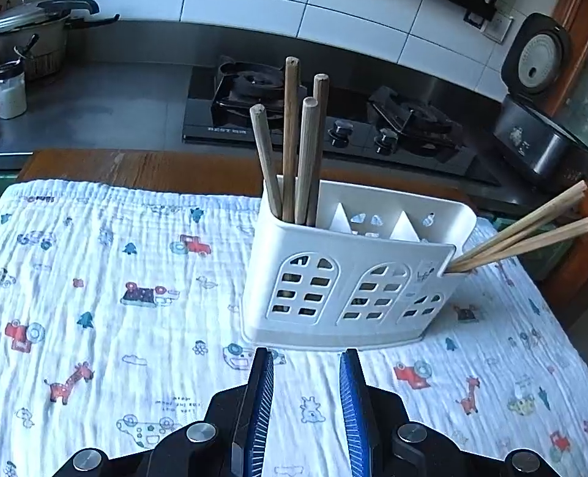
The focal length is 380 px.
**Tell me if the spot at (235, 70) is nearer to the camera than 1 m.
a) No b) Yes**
b

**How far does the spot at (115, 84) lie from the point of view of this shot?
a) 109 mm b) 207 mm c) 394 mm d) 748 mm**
d

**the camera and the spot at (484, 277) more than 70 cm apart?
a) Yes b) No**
b

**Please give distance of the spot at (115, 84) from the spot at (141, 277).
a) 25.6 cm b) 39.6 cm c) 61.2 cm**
c

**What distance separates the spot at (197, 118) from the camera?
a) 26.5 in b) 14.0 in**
a

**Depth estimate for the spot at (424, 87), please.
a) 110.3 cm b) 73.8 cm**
a

